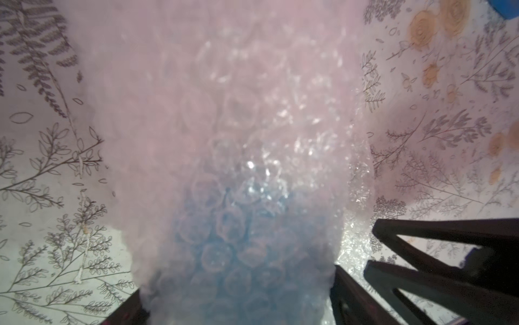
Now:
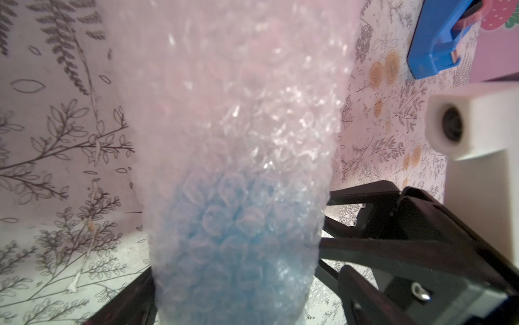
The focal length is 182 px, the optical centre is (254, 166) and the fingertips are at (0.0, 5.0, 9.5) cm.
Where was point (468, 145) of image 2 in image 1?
out of view
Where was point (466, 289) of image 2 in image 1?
out of view
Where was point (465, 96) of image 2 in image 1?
out of view
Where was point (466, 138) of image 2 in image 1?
out of view
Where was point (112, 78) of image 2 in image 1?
[84, 99]
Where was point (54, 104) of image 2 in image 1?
[41, 129]
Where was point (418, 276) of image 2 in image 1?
out of view
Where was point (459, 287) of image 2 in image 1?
out of view
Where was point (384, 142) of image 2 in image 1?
[447, 121]
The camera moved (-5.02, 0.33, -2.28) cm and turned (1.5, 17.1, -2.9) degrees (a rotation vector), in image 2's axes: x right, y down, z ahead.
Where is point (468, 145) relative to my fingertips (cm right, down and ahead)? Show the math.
Match in image 1: out of view, so can't triangulate
Depth by eye ≈ 8.7 cm
Right of the camera = (x - centre x) × depth / focal length = (468 - 254) × 8.7 / 182 = 10.2 cm
Down from the camera = (y - centre y) × depth / focal length = (145 - 166) × 8.7 / 182 = -1.0 cm
From the fingertips = (right, down, depth) - fingertips = (10.2, -1.0, 8.7) - (0.0, 5.0, 9.5) = (10.2, -6.0, -0.8) cm
Between the fingers? no
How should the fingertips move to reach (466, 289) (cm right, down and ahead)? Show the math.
Match in image 1: out of view, so can't triangulate
Depth by eye ≈ 8.1 cm
Right of the camera ≈ 9.6 cm
Down from the camera ≈ 5.2 cm
From the fingertips = (right, down, depth) - fingertips = (9.6, 5.2, 8.1) - (0.0, 5.0, 9.5) = (9.6, 0.2, -1.4) cm
Between the fingers? no
